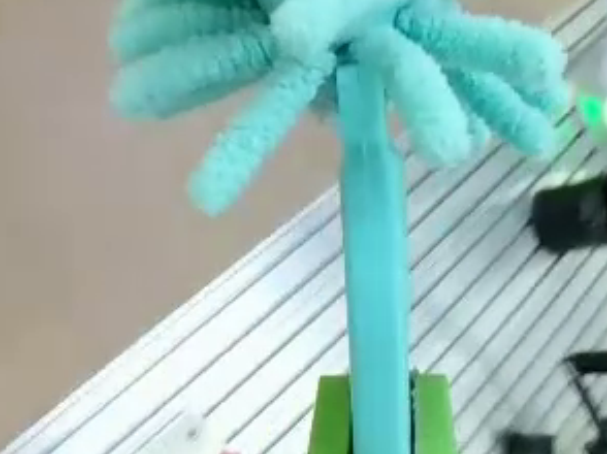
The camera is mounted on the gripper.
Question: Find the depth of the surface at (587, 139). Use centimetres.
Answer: 89.0 cm

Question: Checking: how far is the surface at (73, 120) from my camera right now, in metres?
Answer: 0.431 m

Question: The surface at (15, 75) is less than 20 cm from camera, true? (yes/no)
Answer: No

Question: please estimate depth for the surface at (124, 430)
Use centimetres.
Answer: 56.0 cm

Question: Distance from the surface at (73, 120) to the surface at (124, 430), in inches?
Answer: 10.1 in

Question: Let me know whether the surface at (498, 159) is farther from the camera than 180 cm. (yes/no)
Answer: No

